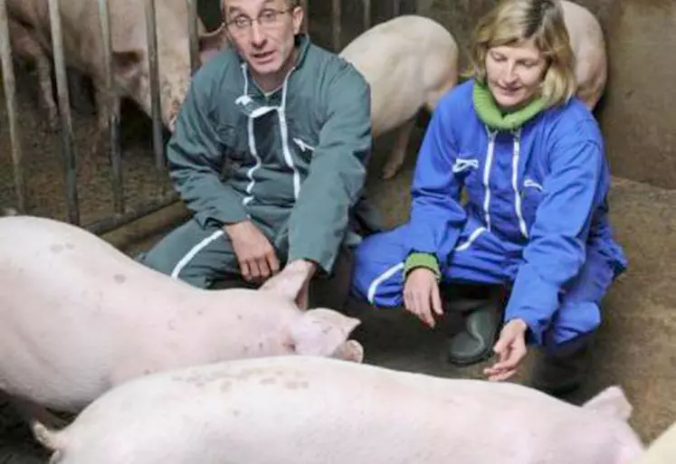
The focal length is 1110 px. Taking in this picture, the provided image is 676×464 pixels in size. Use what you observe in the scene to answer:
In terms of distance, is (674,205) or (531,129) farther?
(674,205)

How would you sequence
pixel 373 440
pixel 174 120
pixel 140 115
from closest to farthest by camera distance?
pixel 373 440 < pixel 174 120 < pixel 140 115

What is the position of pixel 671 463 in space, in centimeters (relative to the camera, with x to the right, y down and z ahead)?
(35, 24, 115)

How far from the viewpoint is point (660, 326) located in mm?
2930

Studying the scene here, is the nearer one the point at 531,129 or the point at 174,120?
the point at 531,129

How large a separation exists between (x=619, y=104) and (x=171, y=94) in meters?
1.55

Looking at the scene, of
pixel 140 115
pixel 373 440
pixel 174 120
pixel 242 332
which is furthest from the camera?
pixel 140 115

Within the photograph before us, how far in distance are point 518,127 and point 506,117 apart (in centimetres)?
4

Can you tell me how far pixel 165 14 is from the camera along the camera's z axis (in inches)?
152

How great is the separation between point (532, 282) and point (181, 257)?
880mm

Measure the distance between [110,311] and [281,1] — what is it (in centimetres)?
90

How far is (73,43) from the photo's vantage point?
405cm

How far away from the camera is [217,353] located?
6.56ft

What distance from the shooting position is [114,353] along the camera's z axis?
6.70 ft

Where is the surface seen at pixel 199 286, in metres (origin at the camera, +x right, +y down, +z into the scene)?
(-0.33, 0.13, 2.66)

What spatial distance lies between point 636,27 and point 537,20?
1511 millimetres

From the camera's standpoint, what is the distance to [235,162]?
2.80 m

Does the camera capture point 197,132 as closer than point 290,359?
No

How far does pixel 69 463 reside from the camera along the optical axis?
159cm

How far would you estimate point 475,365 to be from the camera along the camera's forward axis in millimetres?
2746

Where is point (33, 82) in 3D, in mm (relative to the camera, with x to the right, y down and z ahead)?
(-1272, -624, 4637)

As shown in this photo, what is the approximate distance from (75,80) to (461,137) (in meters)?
2.45

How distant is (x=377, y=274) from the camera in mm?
2691
